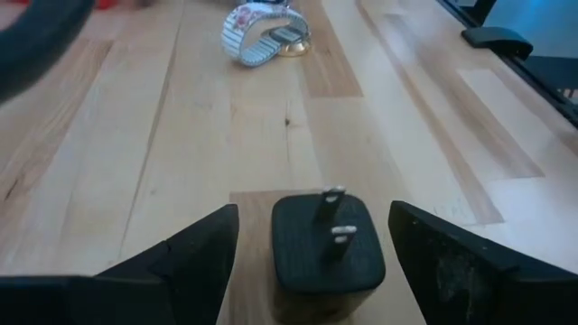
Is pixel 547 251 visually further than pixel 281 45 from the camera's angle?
No

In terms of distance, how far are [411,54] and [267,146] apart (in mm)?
163

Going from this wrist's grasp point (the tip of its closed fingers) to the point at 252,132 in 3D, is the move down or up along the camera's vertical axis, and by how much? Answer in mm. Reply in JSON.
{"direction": "up", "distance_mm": 38}

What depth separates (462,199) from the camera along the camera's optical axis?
15.0 centimetres

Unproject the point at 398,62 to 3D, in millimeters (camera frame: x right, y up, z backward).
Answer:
(87, 83, -234)

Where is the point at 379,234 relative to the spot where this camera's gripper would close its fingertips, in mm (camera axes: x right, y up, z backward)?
(30, -12, -23)

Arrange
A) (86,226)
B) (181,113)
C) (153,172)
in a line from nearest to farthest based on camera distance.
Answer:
(86,226) → (153,172) → (181,113)

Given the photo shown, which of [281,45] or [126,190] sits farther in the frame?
[281,45]

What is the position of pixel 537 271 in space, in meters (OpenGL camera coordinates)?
(0.050, -0.021, -0.059)

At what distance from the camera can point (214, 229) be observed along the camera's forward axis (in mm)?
80

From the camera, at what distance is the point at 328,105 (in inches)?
7.50

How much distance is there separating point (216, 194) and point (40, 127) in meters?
0.107

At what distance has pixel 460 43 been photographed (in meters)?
0.266

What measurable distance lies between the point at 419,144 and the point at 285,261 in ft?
0.415

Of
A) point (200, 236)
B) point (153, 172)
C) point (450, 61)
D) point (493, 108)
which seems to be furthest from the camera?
point (450, 61)

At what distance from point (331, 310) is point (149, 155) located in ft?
0.379

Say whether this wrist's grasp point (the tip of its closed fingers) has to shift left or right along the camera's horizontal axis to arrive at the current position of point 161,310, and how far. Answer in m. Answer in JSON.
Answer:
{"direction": "left", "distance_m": 0.034}

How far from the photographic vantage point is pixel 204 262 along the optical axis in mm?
73

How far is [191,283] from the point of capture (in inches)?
2.61

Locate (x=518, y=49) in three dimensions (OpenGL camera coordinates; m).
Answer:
(0.207, 0.106, -0.262)

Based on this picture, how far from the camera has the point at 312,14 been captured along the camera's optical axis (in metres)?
0.279

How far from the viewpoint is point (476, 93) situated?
21.5 cm

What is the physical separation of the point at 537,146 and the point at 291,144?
15.6cm

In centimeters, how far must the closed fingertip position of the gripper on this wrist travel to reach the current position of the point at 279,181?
4.3

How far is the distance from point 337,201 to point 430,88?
0.171 m

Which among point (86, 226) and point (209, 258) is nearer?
point (209, 258)

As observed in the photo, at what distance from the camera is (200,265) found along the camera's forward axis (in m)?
0.071
